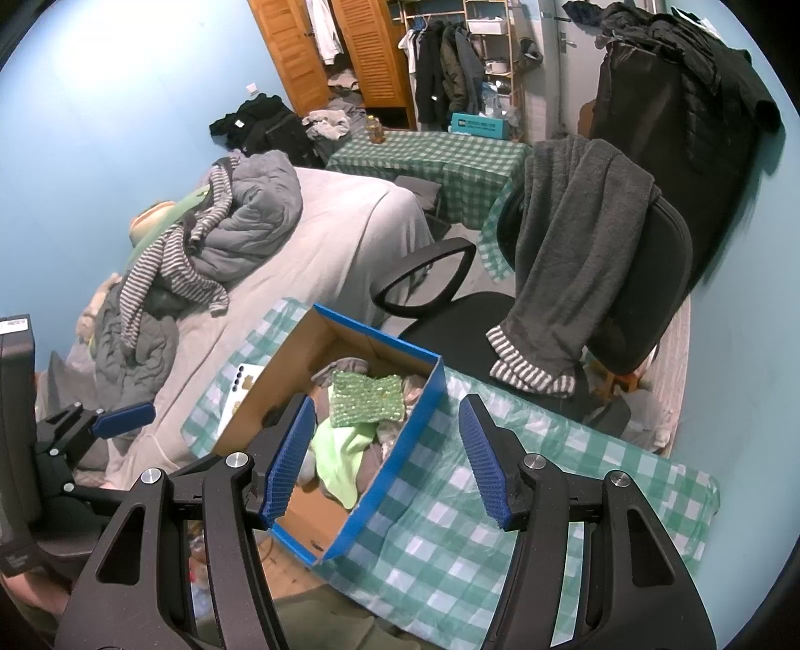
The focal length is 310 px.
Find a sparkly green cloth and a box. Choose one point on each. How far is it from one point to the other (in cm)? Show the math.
Sparkly green cloth: pixel (359, 398), depth ≈ 42.0 cm
Box: pixel (476, 125), depth ≈ 160.9 cm
Difference across the image ≈ 148.9 cm
Depth difference = 160.9 - 42.0 = 118.9 cm
Straight-line distance = sqrt(difference across the image^2 + depth difference^2) = sqrt(148.9^2 + 118.9^2) = 190.5 cm
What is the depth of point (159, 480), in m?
0.07
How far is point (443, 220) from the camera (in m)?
1.63
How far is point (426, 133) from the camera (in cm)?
166.4
